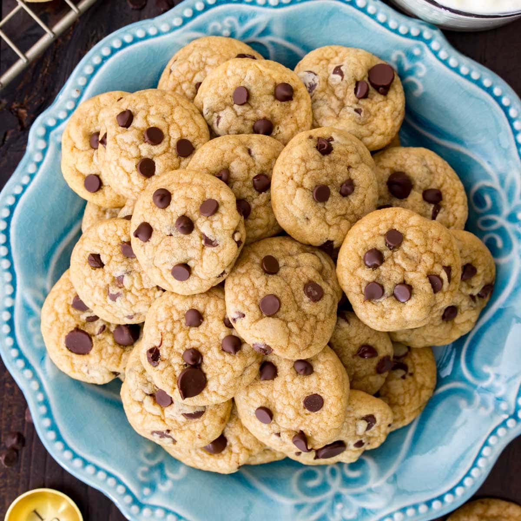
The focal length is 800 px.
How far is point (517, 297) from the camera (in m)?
0.313
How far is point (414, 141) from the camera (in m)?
0.339
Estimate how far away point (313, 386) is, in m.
0.294
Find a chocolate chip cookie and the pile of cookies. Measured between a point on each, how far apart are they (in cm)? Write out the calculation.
Chocolate chip cookie: at (187, 231), depth ≈ 27.5 cm
Pile of cookies: at (263, 258), depth ≈ 28.5 cm
Gap across the image ≈ 2.8 cm
Depth gap = 28.5 - 27.5 = 1.0 cm
Distance = sqrt(gap across the image^2 + depth gap^2) = sqrt(2.8^2 + 1.0^2) = 3.0 cm
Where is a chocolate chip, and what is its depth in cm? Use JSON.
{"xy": [330, 450], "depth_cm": 30.8}
